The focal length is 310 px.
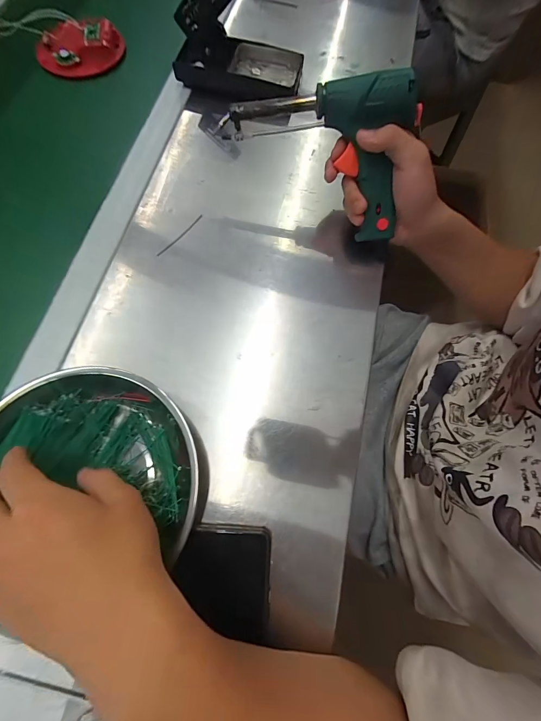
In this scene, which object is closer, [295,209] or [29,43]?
[295,209]

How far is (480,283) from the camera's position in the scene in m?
0.371

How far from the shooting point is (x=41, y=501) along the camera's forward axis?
0.178 m

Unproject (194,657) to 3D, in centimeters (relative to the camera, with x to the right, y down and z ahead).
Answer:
(-4.0, 15.6, 16.0)

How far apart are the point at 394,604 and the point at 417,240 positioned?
0.481 metres

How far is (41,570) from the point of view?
0.159m

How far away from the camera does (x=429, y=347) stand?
43.2cm

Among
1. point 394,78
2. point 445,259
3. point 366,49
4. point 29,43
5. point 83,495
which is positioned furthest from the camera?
point 366,49

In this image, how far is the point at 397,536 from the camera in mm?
345

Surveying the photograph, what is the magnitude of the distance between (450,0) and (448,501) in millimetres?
1058

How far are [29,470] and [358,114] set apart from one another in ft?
1.281

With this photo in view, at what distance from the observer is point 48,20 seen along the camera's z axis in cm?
46.4

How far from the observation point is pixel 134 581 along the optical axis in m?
0.170

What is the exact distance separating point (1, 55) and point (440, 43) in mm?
967

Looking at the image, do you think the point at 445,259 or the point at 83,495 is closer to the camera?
the point at 83,495

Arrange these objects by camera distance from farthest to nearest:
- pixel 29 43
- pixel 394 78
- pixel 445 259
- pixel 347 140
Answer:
pixel 29 43 > pixel 445 259 > pixel 347 140 > pixel 394 78

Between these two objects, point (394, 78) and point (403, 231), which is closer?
point (394, 78)

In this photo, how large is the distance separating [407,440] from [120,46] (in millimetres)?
708

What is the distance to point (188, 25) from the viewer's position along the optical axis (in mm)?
391

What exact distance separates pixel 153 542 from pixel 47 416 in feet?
0.510

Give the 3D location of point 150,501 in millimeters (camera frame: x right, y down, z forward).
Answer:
(-99, 117, 251)

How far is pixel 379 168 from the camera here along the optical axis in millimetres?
300

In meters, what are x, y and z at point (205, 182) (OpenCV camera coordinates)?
(-0.081, -0.222, 0.379)
